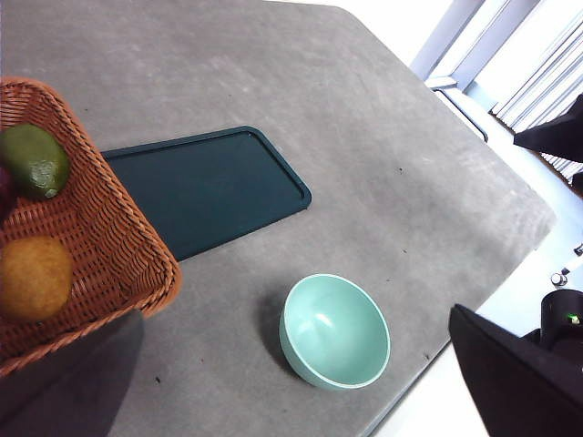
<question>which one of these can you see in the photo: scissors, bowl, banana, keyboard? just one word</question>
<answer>bowl</answer>
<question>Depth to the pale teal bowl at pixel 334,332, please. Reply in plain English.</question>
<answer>Close to 463 mm.</answer>
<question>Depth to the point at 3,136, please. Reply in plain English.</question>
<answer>Looks like 381 mm.</answer>
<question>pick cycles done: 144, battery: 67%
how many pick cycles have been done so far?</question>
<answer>144 pick cycles</answer>
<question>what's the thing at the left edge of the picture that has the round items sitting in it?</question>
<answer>a brown woven basket</answer>
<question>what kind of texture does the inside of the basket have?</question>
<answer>a woven wicker texture</answer>
